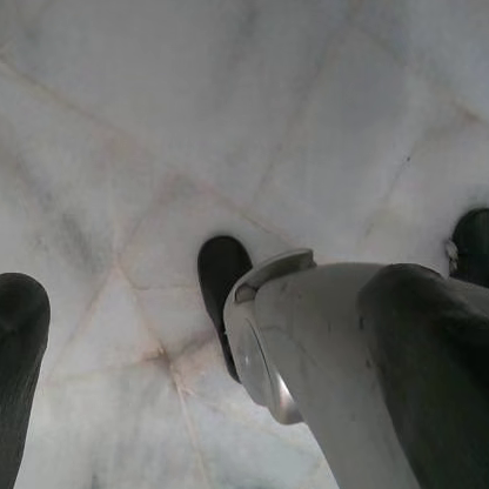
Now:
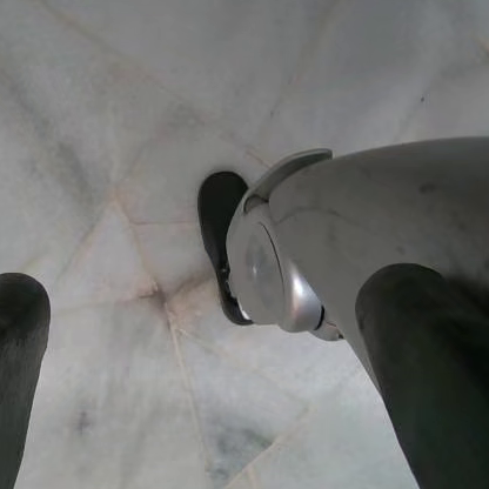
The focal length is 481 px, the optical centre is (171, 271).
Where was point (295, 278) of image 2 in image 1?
[281, 380]
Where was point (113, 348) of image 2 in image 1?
[121, 411]
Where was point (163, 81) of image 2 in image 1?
[159, 154]
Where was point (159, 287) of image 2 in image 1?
[164, 349]
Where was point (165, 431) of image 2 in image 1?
out of view
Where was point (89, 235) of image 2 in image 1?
[94, 302]
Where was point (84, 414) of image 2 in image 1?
[95, 477]
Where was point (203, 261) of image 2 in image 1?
[206, 322]
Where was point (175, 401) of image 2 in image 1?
[185, 461]
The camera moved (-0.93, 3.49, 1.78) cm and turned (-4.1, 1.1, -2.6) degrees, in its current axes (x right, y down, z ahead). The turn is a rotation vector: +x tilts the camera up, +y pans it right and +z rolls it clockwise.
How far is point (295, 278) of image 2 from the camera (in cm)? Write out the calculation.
Same point in image 1: (281, 380)
Lens distortion: small
Corrected for the turn = (281, 380) rotated by (4.1, -1.1, 2.6) degrees = (266, 349)
Disparity in y = 349 - 278 = 71 px
Pixels from centre = 349 - 271 = 78 px
Depth = (focal length * move down - pixels from centre * move ahead) / disparity = (481 * 3.49 - 78 * 1.78) / 71 = (1678.69 - 138.84) / 71 = 1539.85 / 71 = 21.7 cm
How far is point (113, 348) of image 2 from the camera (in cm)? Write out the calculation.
Same point in image 1: (121, 411)
Lens distortion: small
Corrected for the turn = (121, 411) rotated by (4.1, -1.1, 2.6) degrees = (107, 372)
Disparity in y = 372 - 348 = 24 px
Pixels from centre = 372 - 271 = 101 px
Depth = (focal length * move down - pixels from centre * move ahead) / disparity = (481 * 3.49 - 101 * 1.78) / 24 = (1678.69 - 179.78) / 24 = 1498.91 / 24 = 62.5 cm
